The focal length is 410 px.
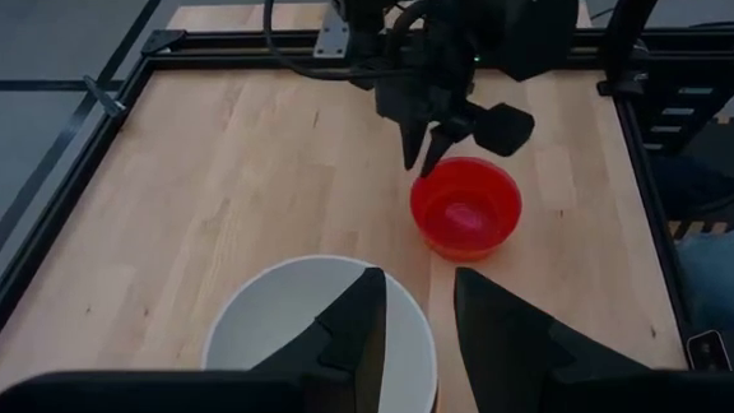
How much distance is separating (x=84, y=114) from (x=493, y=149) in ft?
6.482

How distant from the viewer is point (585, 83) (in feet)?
1.947

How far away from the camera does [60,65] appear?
2.038 meters

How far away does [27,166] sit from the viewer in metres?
1.679

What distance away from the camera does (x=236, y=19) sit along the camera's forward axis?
0.766 m

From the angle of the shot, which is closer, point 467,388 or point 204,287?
point 467,388

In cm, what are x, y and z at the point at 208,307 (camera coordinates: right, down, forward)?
(-17.5, 11.2, 46.1)

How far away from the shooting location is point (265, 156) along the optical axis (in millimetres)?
579

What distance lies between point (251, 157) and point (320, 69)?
0.194 meters

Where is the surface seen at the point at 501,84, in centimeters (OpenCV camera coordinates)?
(20.1, -18.2, 61.0)

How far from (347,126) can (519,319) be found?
539 millimetres

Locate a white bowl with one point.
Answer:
(296, 328)

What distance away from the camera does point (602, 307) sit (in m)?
0.412

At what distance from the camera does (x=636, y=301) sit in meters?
0.411

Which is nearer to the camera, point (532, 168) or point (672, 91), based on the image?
point (532, 168)

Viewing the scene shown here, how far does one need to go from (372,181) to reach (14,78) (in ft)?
7.522

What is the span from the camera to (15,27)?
2262 mm

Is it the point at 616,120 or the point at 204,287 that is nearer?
the point at 204,287
